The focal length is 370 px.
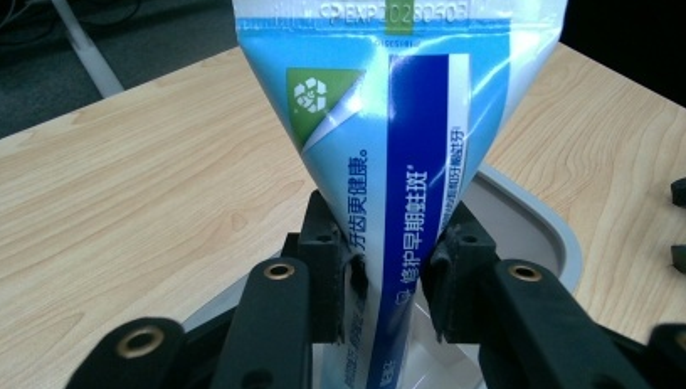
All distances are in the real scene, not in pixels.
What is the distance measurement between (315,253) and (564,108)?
1.207 feet

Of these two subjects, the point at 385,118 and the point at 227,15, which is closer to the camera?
the point at 385,118

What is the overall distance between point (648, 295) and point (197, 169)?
33.4 cm

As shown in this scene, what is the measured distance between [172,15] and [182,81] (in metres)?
1.42

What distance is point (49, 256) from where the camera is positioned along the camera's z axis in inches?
9.18

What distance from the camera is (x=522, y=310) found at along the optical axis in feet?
0.20

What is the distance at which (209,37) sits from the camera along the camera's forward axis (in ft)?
4.64

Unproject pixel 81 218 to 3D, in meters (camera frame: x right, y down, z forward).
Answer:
(-0.180, 0.016, 0.251)

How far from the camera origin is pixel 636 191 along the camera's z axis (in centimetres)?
29.9

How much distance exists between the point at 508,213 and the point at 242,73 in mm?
285

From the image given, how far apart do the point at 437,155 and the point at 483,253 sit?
2.3 cm

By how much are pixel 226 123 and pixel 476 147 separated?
0.891 ft

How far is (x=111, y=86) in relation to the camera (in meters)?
1.18

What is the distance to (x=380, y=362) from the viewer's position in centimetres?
9.3

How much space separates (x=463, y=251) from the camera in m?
0.08

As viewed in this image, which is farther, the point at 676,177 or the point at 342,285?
the point at 676,177

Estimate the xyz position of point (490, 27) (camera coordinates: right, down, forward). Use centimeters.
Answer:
(2.8, -3.2, 7.0)

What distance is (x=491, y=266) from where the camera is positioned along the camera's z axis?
0.247 feet

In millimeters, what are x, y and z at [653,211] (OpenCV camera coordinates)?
(248, 13, 288)

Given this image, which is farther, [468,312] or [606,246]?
[606,246]

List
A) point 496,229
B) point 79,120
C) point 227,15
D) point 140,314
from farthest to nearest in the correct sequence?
point 227,15, point 79,120, point 140,314, point 496,229

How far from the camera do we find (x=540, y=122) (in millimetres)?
339

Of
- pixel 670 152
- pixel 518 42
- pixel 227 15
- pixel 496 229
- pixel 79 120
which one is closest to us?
pixel 518 42
